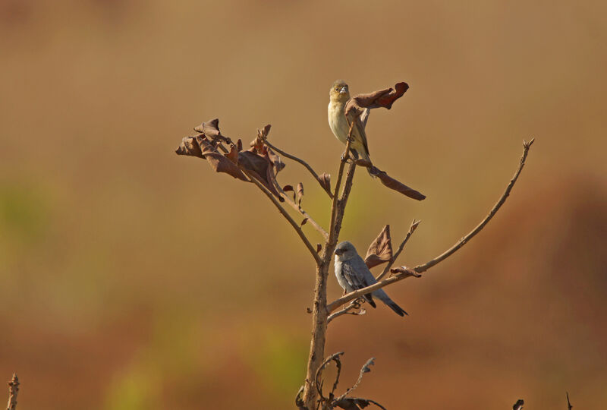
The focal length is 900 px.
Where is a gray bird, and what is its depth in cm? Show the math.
Location: (359, 275)
Edges: (335, 247), (400, 315)
Size in pixels = sqrt((400 - 335)**2 + (315 - 247)**2) = 94 px
Physical size ~ 10.3 cm
Distance from the camera = focal length * physical size / size in pixels = 900 * 10.3 / 94 = 98.6 cm
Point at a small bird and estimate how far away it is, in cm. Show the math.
Location: (342, 123)
Edges: (331, 86), (369, 172)
Size in pixels = sqrt((369 - 331)**2 + (172 - 86)**2) = 94 px
Physical size ~ 9.7 cm
Distance from the camera = focal length * physical size / size in pixels = 900 * 9.7 / 94 = 92.9 cm
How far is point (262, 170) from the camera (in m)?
0.61
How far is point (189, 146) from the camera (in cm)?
59.2
